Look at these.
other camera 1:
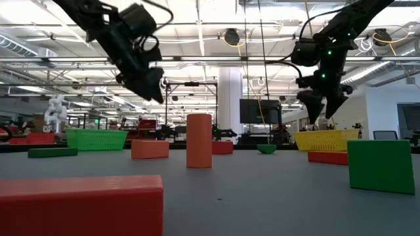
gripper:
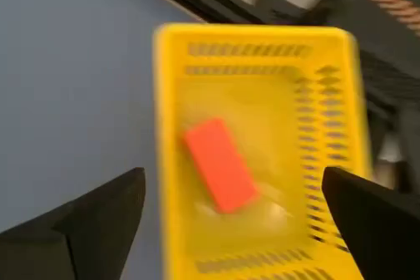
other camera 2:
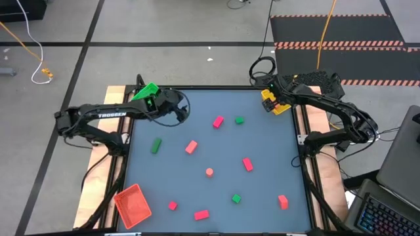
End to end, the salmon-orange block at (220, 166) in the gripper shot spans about 6 centimetres.
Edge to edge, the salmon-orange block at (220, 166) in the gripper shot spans 3 centimetres.
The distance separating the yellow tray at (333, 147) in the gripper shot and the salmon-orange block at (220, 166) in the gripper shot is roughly 8 centimetres.
